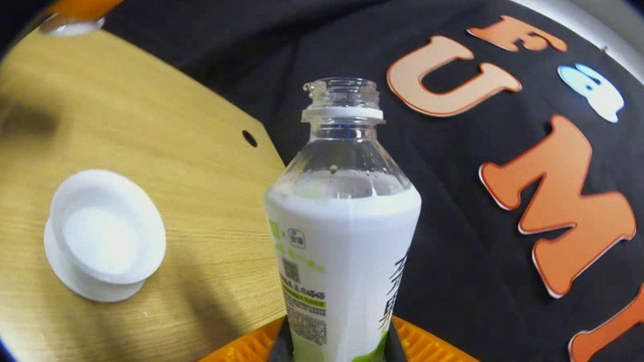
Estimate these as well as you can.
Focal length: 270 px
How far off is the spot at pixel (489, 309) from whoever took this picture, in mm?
366 millimetres
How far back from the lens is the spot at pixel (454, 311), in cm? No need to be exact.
40 centimetres
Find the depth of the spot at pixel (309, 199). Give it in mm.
82 millimetres
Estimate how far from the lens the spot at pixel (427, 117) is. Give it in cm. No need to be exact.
56 centimetres
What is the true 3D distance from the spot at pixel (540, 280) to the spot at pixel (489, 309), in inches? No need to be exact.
5 inches
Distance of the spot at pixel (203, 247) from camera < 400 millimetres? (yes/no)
yes
